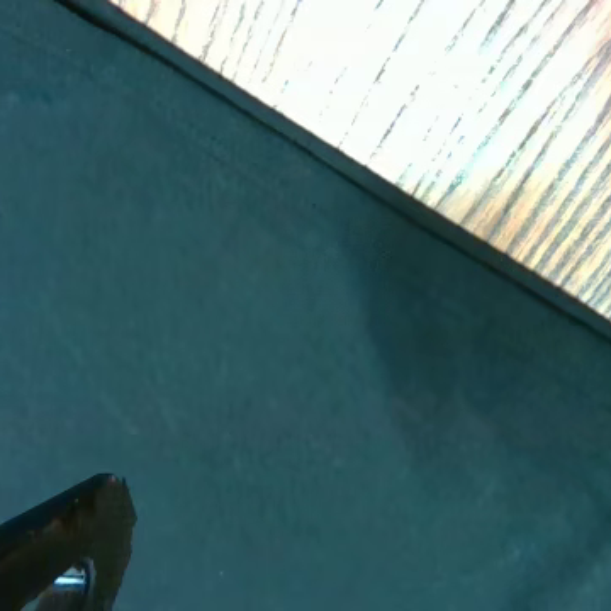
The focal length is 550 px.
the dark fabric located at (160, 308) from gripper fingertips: 13.9 cm
